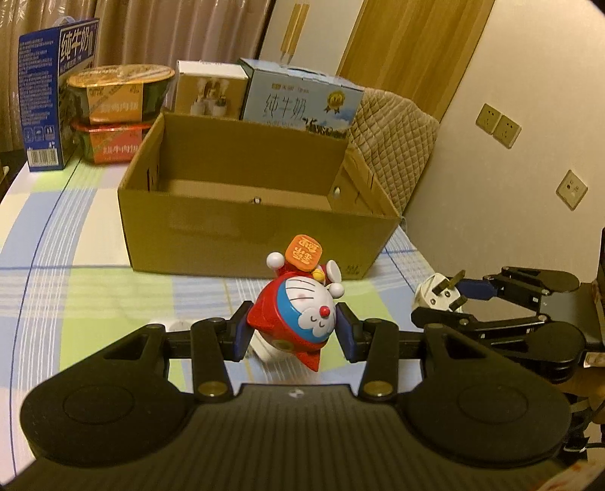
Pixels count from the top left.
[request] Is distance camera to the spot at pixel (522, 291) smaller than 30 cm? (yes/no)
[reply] yes
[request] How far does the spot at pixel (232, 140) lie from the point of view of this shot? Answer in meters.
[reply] 0.437 m
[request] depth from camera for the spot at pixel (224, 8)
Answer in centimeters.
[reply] 96.7 cm
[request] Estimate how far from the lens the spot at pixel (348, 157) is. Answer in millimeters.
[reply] 473 mm
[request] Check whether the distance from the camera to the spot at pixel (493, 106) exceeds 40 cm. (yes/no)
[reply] yes
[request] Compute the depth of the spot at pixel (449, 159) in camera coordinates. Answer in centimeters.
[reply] 90.0 cm
